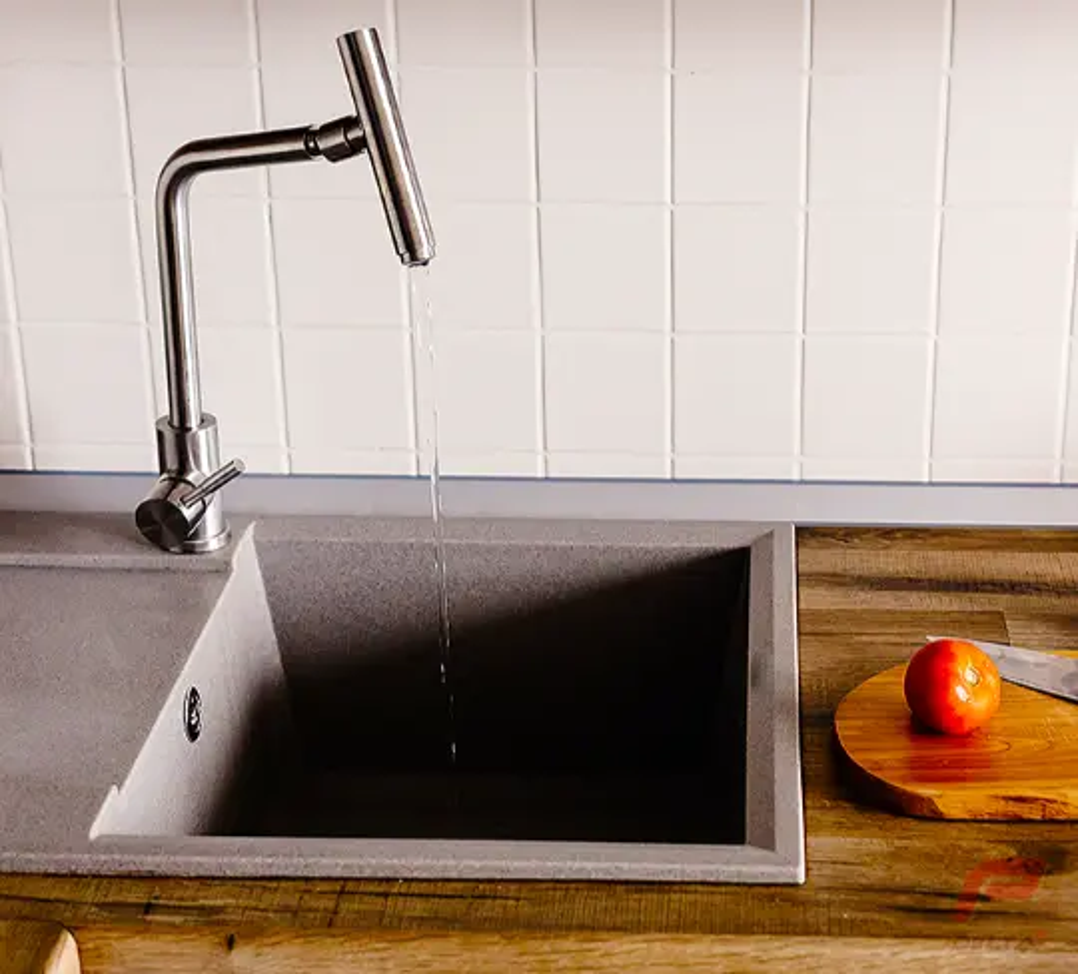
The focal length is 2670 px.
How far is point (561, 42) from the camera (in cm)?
190.4
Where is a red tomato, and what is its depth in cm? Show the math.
Pixel: (953, 687)
Endpoints: (915, 655), (989, 719)
Size in the image = sqrt((989 - 915)^2 + (719 - 655)^2) = 98 px
Actual size ≈ 6.1 cm
Depth = focal length * actual size / size in the image = 2670 * 6.1 / 98 = 166.2 cm
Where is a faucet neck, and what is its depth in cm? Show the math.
Pixel: (180, 232)
Endpoints: (168, 420), (268, 132)
Size in the image = sqrt((268 - 168)^2 + (420 - 132)^2) = 305 px
Actual size ≈ 20.8 cm
Depth = focal length * actual size / size in the image = 2670 * 20.8 / 305 = 182.1 cm
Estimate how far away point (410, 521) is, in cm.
199.4
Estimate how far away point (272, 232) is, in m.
1.97
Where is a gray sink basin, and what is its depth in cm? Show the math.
Pixel: (512, 729)
Endpoints: (146, 735), (793, 681)
Size in the image = sqrt((793 - 146)^2 + (735 - 681)^2) = 649 px
Actual size ≈ 48.1 cm
Depth = focal length * actual size / size in the image = 2670 * 48.1 / 649 = 197.9 cm
